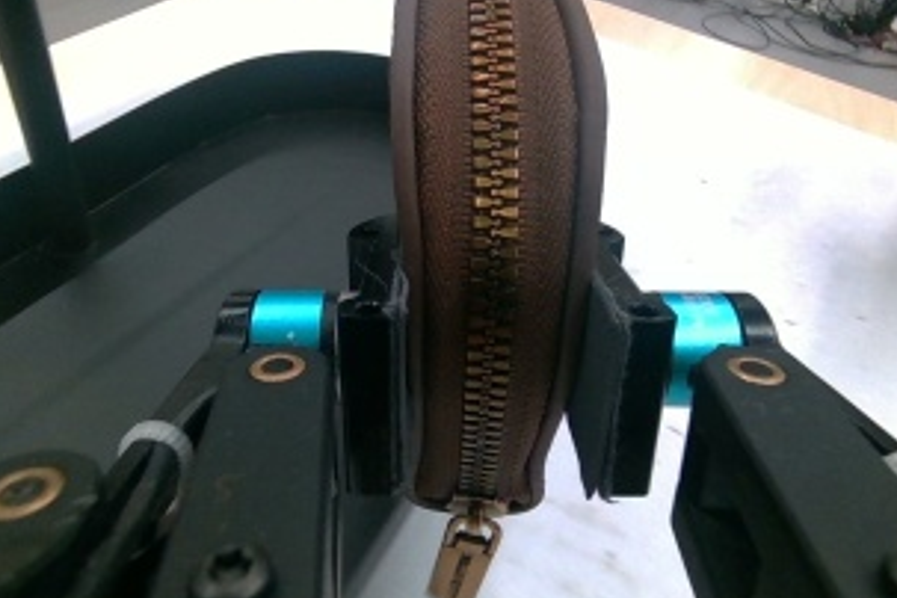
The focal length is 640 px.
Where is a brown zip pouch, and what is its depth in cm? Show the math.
Pixel: (498, 90)
Endpoints: (404, 261), (593, 261)
Span in the image = 593 − 404 = 189 px
Actual span ≈ 2.5 cm
Depth = focal length × actual span / span in the image = 640 × 2.5 / 189 = 8.5 cm
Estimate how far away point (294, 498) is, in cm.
5.4
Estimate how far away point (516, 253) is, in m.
0.083
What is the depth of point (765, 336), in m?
0.084
